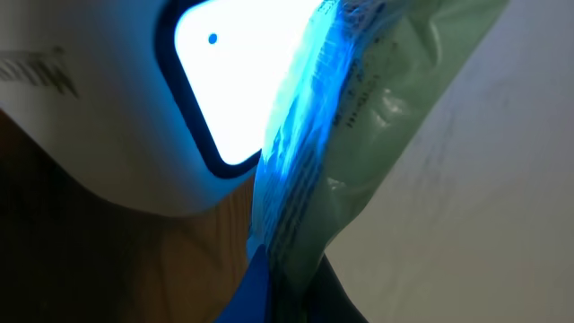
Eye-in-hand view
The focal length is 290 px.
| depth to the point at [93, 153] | 10.1 cm |
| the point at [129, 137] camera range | 9.3 cm |
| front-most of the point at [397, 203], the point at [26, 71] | the point at [26, 71] |
